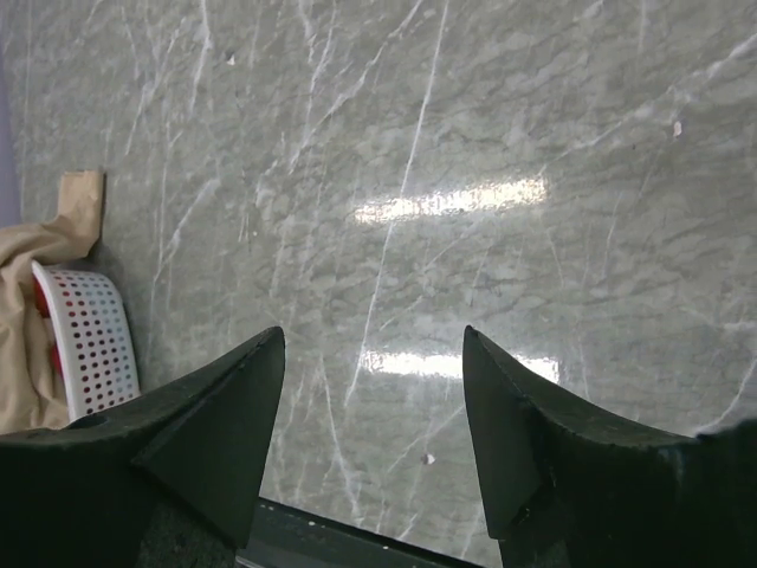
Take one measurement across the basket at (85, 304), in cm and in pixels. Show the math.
True span ≈ 8.0 cm
Opposite edges: (56, 340), (127, 322)
Span in pixels = sqrt((127 - 56)^2 + (340 - 322)^2) = 73 px
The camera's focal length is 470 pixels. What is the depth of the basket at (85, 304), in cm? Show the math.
Distance = focal length * true span / span in pixels = 470 * 8.0 / 73 = 51.5 cm
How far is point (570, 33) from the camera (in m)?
0.268
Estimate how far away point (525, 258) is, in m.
0.293
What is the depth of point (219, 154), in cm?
44.0
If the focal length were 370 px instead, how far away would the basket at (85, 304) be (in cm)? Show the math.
Distance = focal length * true span / span in pixels = 370 * 8.0 / 73 = 40.5 cm
